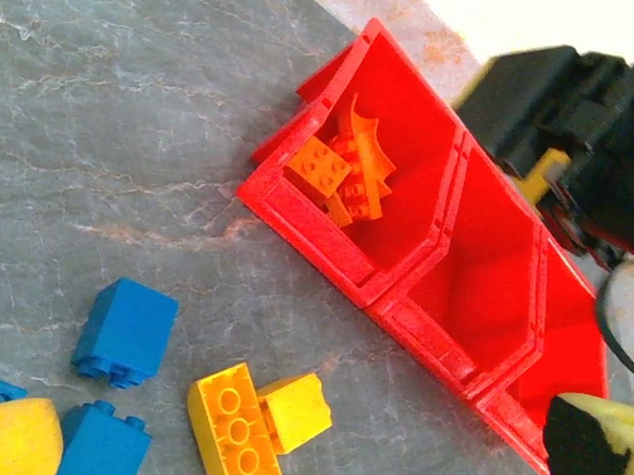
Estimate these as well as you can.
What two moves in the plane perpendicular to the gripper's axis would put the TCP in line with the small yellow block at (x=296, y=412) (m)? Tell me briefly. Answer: Go 0.001 m left and 0.133 m down.
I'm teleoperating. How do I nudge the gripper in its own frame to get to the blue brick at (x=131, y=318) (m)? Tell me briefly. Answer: You'd move 0.078 m left, 0.061 m down and 0.120 m forward.
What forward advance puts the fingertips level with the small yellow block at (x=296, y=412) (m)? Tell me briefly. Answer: Around 0.134 m to go.
